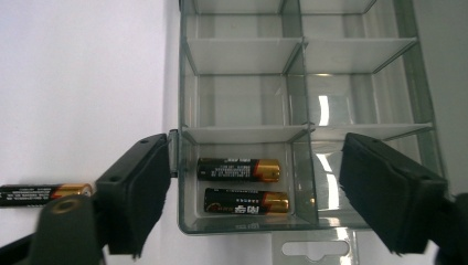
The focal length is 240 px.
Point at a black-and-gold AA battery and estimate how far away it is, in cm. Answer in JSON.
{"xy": [244, 169], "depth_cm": 14.3}
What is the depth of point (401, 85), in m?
0.168
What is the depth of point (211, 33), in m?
0.174
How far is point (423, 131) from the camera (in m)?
0.125
